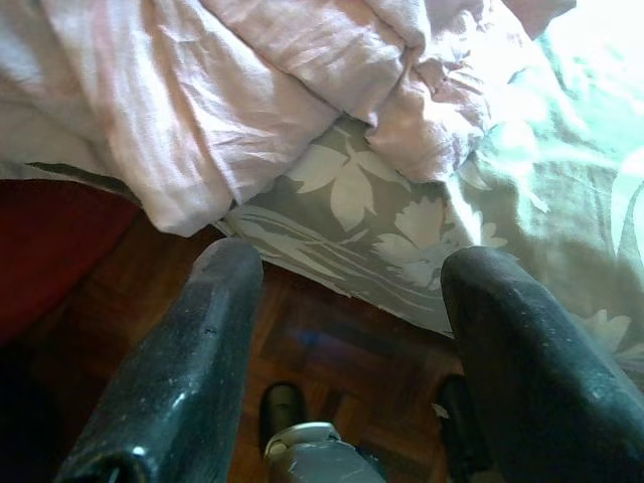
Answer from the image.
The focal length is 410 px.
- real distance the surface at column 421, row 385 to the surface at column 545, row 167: 0.485 metres
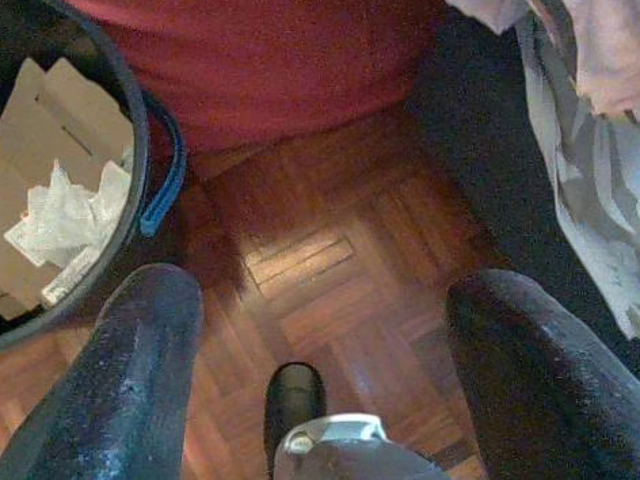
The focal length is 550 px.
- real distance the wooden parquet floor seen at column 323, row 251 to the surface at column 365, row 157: 0.129 metres
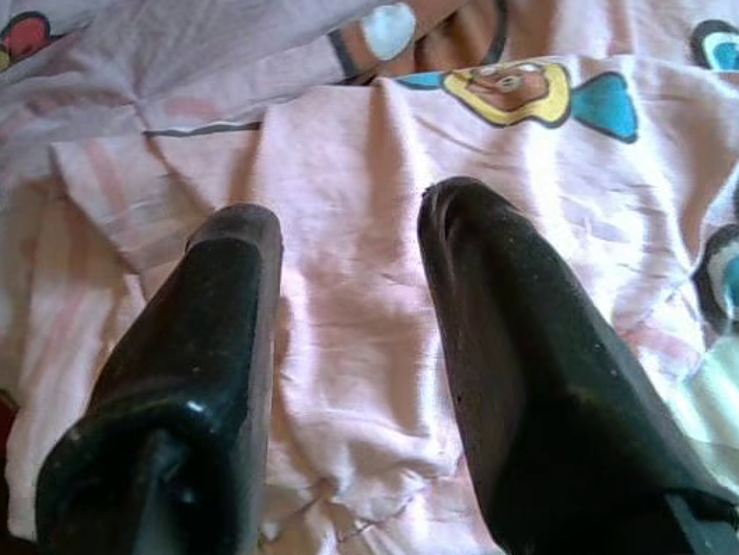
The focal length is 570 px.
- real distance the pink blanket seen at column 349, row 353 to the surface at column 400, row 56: 0.209 metres
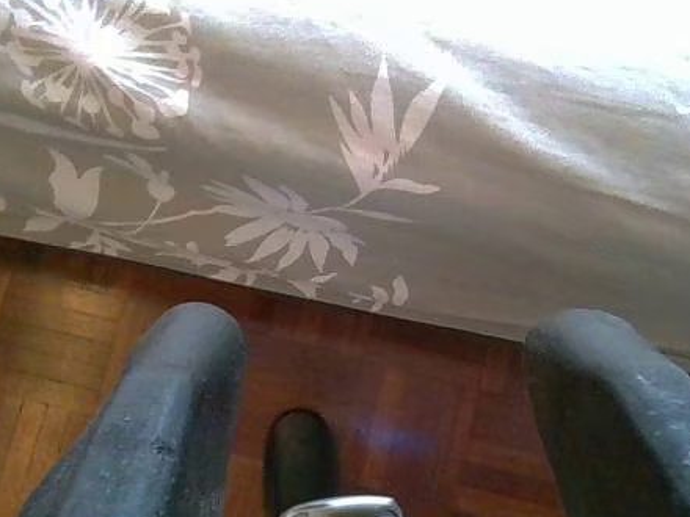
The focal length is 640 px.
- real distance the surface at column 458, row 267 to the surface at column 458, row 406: 0.368 metres
